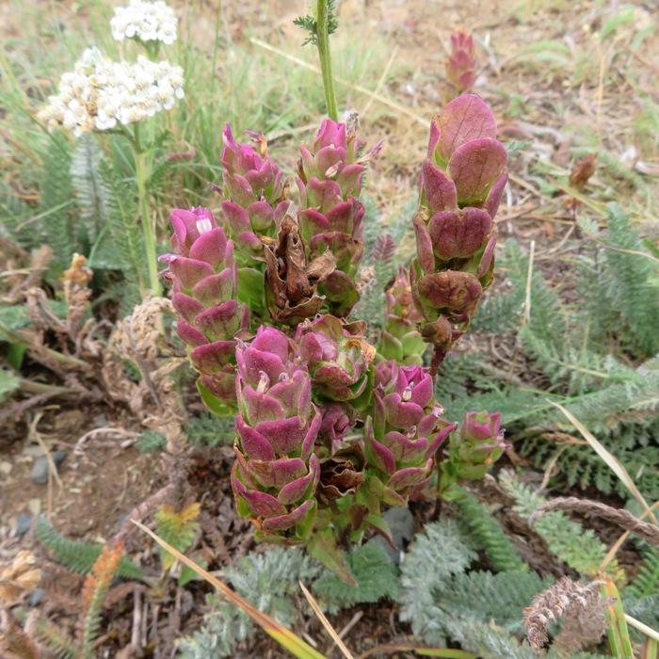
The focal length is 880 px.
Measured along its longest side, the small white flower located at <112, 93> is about 55mm.
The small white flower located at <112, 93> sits 330mm from the camera.
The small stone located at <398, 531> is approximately 20mm in width.
